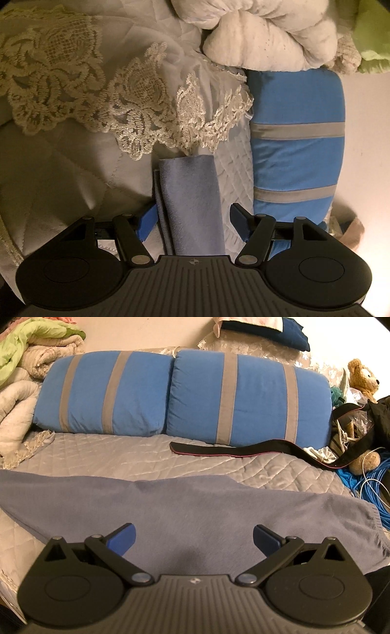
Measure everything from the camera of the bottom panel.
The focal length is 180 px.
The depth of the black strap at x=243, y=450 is 50.7cm.
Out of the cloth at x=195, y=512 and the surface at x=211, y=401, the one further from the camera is the surface at x=211, y=401.
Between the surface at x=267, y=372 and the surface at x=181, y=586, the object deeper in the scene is the surface at x=267, y=372.
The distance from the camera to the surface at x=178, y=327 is 67.2cm.
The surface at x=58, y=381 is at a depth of 47.8cm.
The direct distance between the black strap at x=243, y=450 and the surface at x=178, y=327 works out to 74.6cm.
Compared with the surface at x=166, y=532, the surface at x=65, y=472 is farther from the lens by 12.6cm.
